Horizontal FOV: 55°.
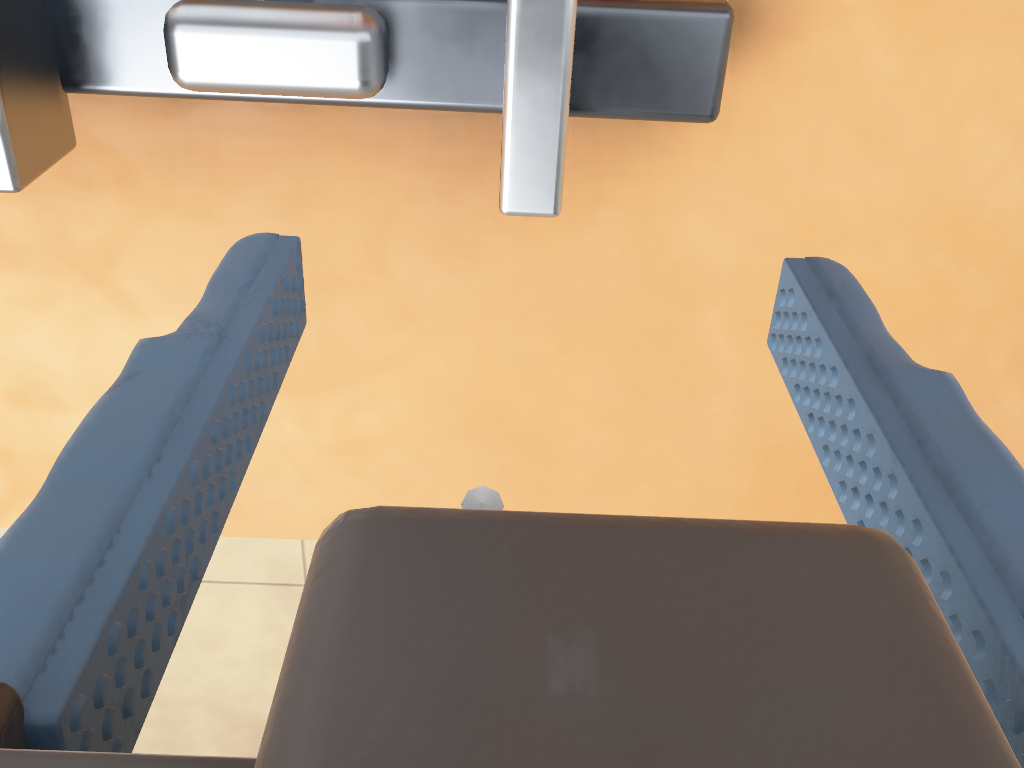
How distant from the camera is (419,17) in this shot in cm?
22.3

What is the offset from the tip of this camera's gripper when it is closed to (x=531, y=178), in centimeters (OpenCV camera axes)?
(-0.1, -2.9, 4.4)

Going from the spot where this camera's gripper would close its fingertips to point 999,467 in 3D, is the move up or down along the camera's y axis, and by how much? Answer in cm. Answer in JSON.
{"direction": "down", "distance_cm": 2.6}

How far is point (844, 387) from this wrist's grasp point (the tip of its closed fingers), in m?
0.056

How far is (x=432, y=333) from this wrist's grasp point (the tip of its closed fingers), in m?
0.135

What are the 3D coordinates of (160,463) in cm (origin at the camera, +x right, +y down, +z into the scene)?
(-3.9, 0.9, 10.7)

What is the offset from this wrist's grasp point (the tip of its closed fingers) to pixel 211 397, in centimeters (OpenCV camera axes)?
(-4.1, 1.8, -4.9)

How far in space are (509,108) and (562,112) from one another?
0.011 metres

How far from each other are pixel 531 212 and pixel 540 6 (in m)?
0.043

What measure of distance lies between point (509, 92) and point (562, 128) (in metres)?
0.014

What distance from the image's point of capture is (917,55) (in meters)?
0.256

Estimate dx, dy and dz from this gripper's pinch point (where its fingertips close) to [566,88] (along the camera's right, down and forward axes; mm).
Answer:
(6, -45, 34)

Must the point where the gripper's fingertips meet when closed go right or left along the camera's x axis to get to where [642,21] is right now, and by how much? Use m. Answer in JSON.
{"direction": "right", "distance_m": 0.025}

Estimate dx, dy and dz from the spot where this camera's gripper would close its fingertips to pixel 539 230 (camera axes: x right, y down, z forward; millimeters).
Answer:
(3, -28, 114)

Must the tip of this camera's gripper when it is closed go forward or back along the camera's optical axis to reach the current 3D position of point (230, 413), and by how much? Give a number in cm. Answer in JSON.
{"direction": "back", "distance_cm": 4.4}

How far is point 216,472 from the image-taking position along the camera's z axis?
11.9cm

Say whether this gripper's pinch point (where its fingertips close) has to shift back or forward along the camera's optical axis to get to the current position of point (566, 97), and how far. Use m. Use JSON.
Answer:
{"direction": "forward", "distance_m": 0.035}

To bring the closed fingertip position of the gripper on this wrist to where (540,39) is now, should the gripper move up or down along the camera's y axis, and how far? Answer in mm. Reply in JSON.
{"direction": "up", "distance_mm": 53}

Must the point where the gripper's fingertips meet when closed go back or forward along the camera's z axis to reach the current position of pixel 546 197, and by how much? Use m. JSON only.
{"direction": "forward", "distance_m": 0.046}

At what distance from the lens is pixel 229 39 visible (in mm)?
216
